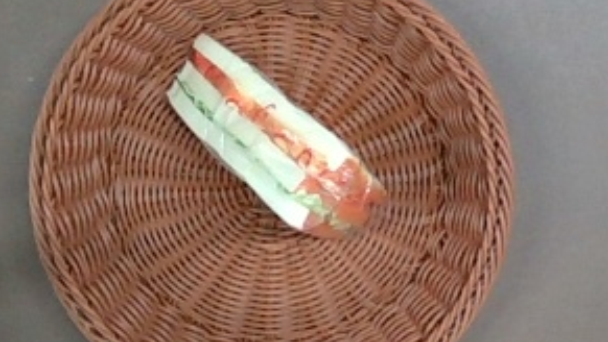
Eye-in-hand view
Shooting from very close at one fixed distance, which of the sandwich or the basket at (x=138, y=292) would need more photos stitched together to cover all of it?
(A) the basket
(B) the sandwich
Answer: A
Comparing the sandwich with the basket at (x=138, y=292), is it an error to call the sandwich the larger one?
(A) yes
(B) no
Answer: A
